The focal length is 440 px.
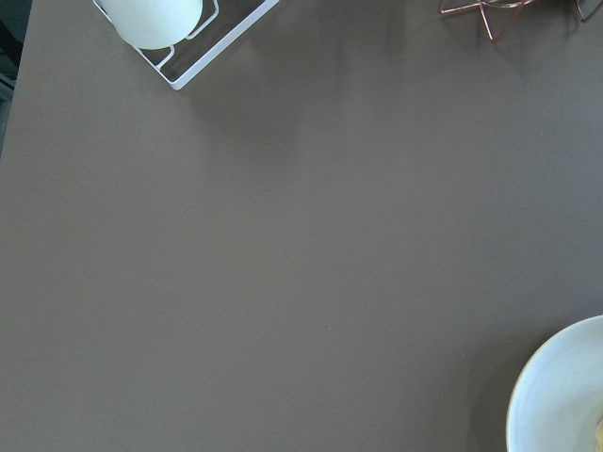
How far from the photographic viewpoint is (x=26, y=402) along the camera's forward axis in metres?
0.399

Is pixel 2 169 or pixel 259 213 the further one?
pixel 2 169

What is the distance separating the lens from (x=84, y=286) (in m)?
0.413

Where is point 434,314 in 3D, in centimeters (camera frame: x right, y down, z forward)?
(11.7, 7.5, 38.5)

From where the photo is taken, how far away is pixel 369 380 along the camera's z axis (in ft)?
1.245

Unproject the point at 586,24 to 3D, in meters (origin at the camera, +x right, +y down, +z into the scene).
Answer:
(0.276, -0.199, 0.422)

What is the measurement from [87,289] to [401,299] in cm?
29.2

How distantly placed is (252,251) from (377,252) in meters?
0.115

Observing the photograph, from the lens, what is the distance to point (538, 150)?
1.319 feet

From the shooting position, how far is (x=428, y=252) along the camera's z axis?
39.3cm

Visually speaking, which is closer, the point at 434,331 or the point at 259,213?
the point at 434,331

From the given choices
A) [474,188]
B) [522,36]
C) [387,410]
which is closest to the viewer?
[387,410]

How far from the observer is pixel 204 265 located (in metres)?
0.407

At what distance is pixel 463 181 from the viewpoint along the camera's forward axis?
1.319 feet

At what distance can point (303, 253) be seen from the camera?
402mm

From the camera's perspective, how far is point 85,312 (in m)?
0.409

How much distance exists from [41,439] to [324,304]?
0.926 ft

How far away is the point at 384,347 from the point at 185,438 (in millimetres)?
190

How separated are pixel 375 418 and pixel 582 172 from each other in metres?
0.287

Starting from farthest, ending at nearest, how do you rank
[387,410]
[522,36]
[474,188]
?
[522,36] > [474,188] > [387,410]

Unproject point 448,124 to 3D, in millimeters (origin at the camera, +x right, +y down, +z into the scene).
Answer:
(138, -98, 413)

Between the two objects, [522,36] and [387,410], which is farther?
[522,36]

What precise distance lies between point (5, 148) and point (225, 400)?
33.5 centimetres
